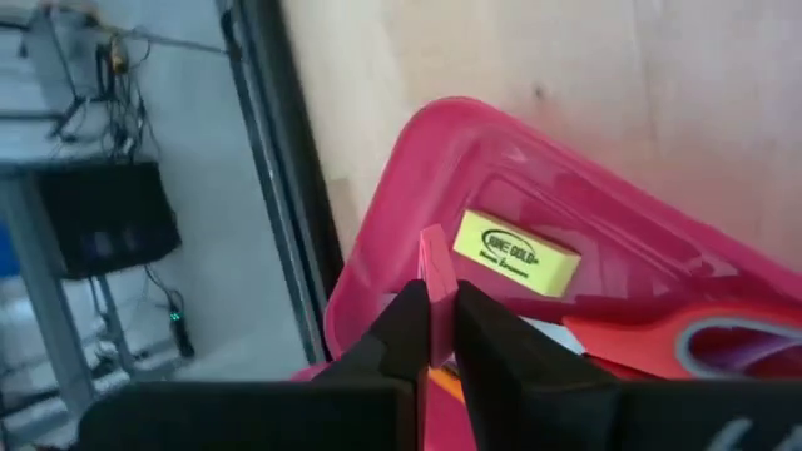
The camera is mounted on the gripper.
Could you figure out which of the yellow eraser near [514, 254] and the pink eraser near [436, 262] is farther away? yellow eraser
Looking at the yellow eraser near [514, 254], how wide is it (cm)? 2.1
how far is the pink eraser near [436, 262] from the yellow eraser near [514, 254] in real life
Measure in cm. 7.0
The yellow eraser near [514, 254] — how long is it (cm)? 5.0
